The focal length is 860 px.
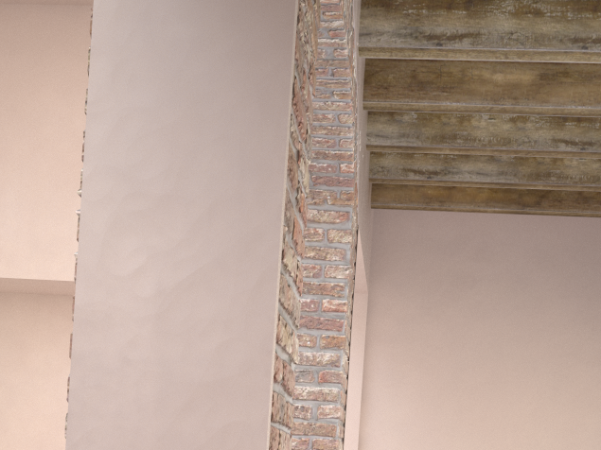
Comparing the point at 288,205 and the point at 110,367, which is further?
the point at 288,205

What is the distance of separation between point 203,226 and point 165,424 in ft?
1.24

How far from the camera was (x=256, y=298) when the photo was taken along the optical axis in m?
1.62

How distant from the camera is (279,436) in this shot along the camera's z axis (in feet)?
5.79

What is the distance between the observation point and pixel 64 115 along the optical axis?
677 cm

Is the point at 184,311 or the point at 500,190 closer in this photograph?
the point at 184,311

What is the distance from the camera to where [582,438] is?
5781 millimetres

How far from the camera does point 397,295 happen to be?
617 cm

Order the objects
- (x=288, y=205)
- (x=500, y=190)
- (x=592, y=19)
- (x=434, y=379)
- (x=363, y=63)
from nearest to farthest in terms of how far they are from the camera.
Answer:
(x=288, y=205) → (x=592, y=19) → (x=363, y=63) → (x=500, y=190) → (x=434, y=379)

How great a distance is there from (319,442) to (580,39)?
190cm

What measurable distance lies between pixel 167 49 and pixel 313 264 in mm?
2225

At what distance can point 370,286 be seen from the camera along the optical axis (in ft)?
20.4

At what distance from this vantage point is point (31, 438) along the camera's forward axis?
22.5 ft

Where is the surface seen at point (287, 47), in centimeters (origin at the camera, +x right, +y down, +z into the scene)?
(-2, -31, 173)

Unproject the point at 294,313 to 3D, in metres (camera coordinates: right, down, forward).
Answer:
(-0.01, 0.19, 1.93)

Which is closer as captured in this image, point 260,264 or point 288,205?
point 260,264

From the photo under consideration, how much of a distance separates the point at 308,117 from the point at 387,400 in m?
4.21

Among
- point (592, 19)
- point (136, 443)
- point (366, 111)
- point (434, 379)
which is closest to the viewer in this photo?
point (136, 443)

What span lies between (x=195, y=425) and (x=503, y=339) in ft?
15.6

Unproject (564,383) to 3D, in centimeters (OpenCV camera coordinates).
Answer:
(184, 107, 589)

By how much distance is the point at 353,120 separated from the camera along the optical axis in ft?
12.0

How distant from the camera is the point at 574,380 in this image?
19.3 ft

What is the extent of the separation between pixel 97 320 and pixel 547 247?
498 centimetres
